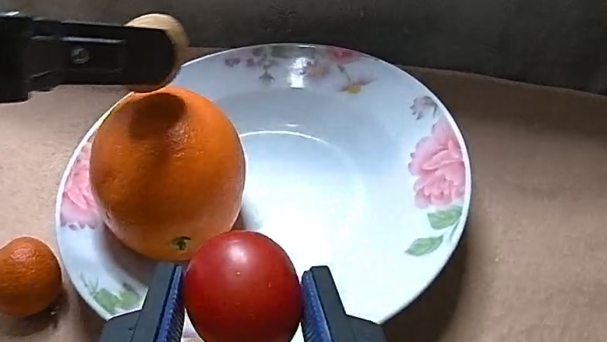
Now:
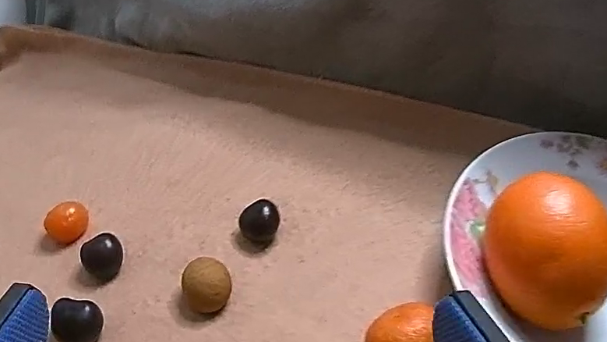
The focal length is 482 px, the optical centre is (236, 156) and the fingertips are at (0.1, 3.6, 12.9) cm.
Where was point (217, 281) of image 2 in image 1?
out of view
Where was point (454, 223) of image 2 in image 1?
[82, 158]
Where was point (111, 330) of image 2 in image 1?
out of view
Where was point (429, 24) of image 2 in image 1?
out of view
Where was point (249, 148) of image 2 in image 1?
out of view
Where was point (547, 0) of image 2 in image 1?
out of view
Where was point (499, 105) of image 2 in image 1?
[193, 32]
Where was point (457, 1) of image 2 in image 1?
out of view
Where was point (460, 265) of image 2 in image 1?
[75, 198]
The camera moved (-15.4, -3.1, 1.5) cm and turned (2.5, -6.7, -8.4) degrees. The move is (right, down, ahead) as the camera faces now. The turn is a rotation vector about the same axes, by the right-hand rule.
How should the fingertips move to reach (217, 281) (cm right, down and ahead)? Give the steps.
In image 1: out of view, so can't triangulate
Depth: about 22.6 cm
Right of the camera = (x - centre x) * depth / focal length = (217 - 236) * 22.6 / 482 = -0.9 cm
Down from the camera = (y - centre y) * depth / focal length = (281 - 156) * 22.6 / 482 = 5.9 cm
From the fingertips = (right, down, depth) - fingertips = (-0.9, 5.9, 22.6) - (0.1, 3.6, 12.9) = (-1.0, 2.3, 9.7) cm
Would the fingertips close on that exact spot? no
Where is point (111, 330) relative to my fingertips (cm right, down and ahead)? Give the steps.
In image 1: out of view, so can't triangulate
Depth: about 22.8 cm
Right of the camera: about -6.4 cm
Down from the camera: about 8.8 cm
From the fingertips = (right, down, depth) - fingertips = (-6.4, 8.8, 22.8) - (0.1, 3.6, 12.9) = (-6.5, 5.2, 9.9) cm
Would the fingertips close on that exact spot? no
